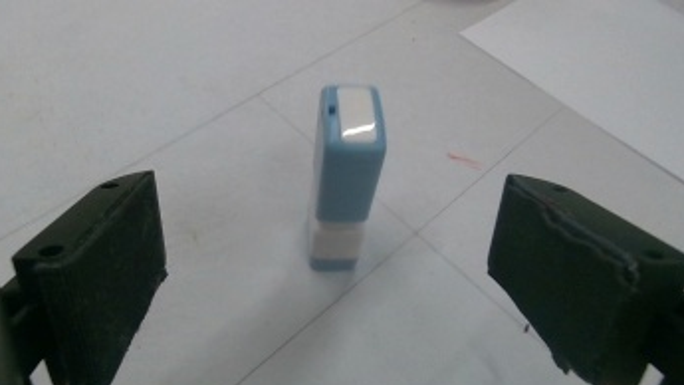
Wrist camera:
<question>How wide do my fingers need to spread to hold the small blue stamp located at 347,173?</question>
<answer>1.5 cm</answer>
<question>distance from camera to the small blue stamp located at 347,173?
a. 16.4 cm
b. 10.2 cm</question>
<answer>b</answer>
